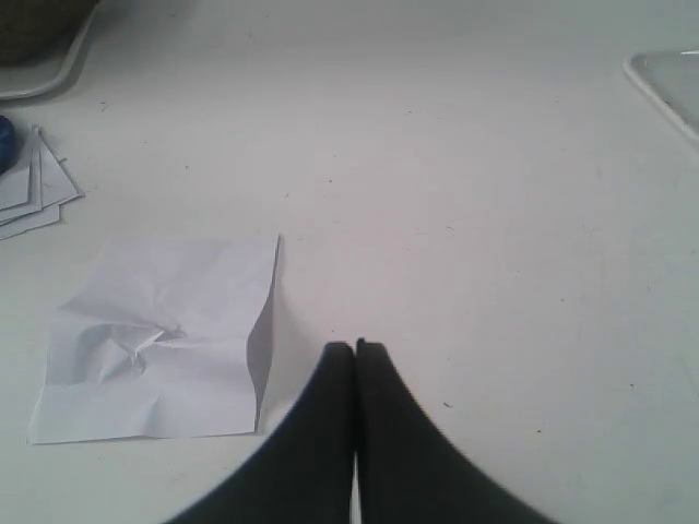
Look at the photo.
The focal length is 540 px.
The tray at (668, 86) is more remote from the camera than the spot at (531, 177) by 76 millimetres.
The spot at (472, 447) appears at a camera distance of 236 millimetres.
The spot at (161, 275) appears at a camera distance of 310 millimetres.
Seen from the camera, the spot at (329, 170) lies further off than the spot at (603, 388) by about 126 millimetres.
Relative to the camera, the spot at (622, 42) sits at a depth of 512 millimetres.
